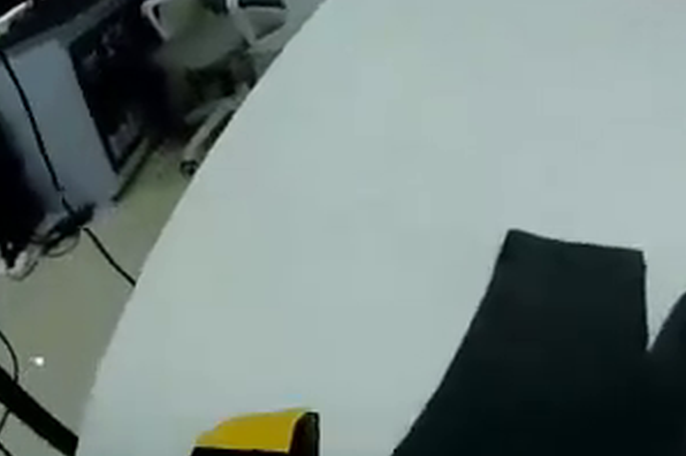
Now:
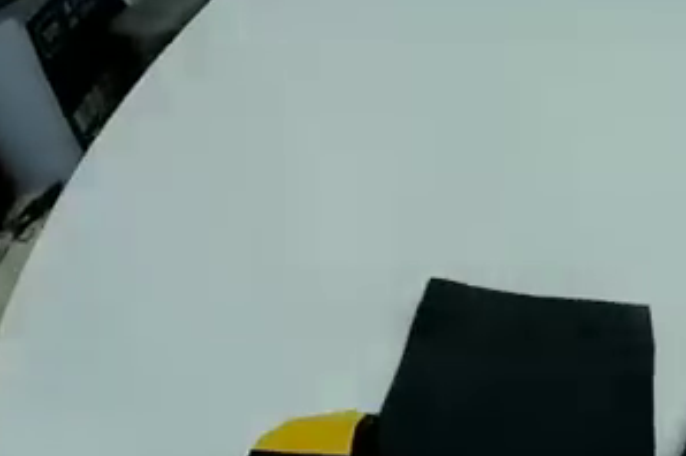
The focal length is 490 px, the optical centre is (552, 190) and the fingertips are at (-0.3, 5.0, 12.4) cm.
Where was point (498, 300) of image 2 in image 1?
[548, 246]
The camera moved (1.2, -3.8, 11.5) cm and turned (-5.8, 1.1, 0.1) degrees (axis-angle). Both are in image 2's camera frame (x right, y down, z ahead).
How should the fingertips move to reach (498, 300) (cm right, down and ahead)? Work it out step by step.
In image 1: (548, 246)
Lens distortion: small
With the camera's turn undone = (548, 246) rotated by (5.8, -1.1, -0.1) degrees = (539, 196)
Shift in y = 196 - 300 = -104 px
Pixels from centre = 196 - 190 = 6 px
Depth = (focal length * move down - pixels from centre * move ahead) / shift = (490 * (-3.8) - 6 * 11.5) / (-104) = (-1862 - 69) / (-104) = -1931 / (-104) = 18.6 cm
Right of the camera = (x - centre x) * depth / focal length = (498 - 552) * 18.6 / 490 = -2.0 cm
Down from the camera = (y - centre y) * depth / focal length = (300 - 190) * 18.6 / 490 = 4.2 cm
Offset = (right, down, depth) - fingertips = (-2.0, 4.2, 18.6) - (-0.3, 5.0, 12.4) = (-1.7, -0.8, 6.2) cm
Between the fingers? no
